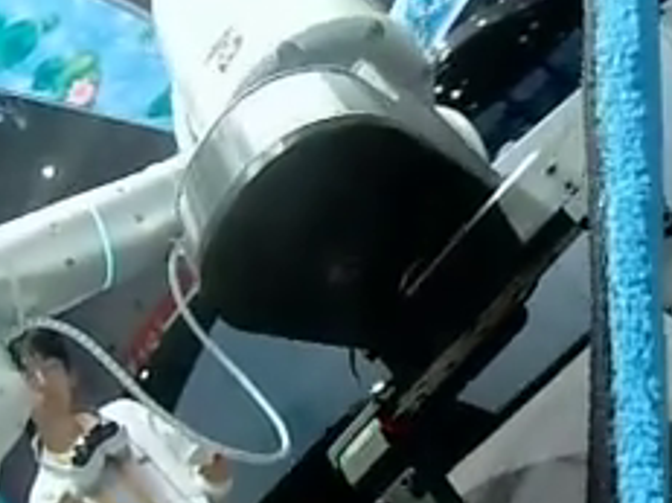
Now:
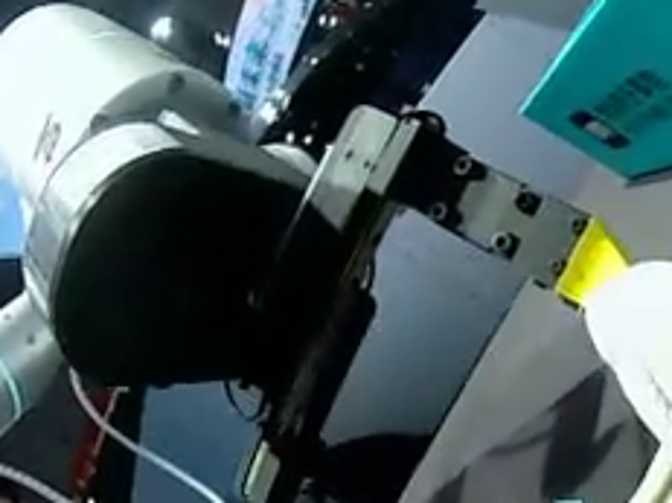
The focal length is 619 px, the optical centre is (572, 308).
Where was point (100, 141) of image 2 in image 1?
[295, 81]
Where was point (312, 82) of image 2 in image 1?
[474, 43]
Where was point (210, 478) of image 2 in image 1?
[269, 388]
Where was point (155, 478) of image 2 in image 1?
[218, 378]
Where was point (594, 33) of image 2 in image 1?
out of view
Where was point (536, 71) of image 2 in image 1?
out of view
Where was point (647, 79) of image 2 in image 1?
out of view
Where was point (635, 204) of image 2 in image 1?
out of view
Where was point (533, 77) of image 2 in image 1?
out of view
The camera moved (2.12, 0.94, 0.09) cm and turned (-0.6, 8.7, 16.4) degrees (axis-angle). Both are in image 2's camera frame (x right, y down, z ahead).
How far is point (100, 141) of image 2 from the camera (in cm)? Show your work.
Match in image 1: (295, 81)
Lens distortion: too large to triangulate
Estimated depth ≈ 11.7 cm
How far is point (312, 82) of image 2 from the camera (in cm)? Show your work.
Match in image 1: (474, 43)
Lens distortion: too large to triangulate
Estimated depth ≈ 237.0 cm
